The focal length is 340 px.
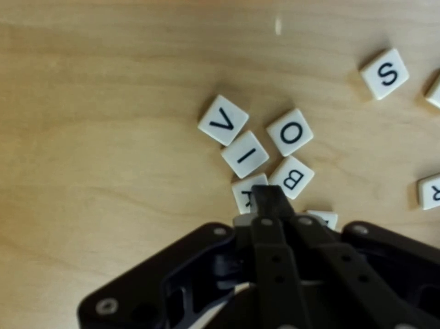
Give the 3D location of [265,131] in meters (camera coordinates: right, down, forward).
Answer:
(0.023, -0.016, 0.169)

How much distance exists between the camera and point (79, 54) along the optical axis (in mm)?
142

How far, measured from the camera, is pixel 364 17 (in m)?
0.160

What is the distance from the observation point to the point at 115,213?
0.555 feet

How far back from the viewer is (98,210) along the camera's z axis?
16.7cm

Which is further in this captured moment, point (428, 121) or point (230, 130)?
point (428, 121)

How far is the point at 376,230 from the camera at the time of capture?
12.2 cm

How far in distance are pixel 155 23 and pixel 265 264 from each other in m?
0.109

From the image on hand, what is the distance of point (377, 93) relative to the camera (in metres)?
0.169

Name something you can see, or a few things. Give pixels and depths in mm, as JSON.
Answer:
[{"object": "pale wood-grained tabletop", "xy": [50, 182], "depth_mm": 158}, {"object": "black letter", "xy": [243, 195], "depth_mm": 178}]

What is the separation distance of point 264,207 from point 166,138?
5.7 cm

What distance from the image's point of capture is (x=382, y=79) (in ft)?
0.549

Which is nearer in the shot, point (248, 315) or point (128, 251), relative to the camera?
point (248, 315)

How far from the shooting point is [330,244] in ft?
0.354

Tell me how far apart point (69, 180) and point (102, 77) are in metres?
0.052

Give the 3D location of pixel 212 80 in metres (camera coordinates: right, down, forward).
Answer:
(-0.004, -0.039, 0.156)

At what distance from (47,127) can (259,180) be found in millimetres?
105

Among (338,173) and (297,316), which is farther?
(338,173)
